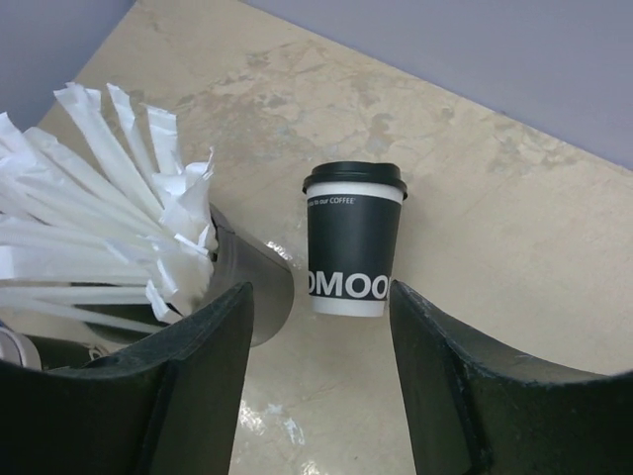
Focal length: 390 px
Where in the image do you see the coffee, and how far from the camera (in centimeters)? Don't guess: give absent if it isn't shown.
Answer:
353,242, 29.9 cm
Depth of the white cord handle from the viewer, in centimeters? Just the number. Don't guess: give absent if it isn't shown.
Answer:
absent
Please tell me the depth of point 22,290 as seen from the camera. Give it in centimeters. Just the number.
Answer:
19.3
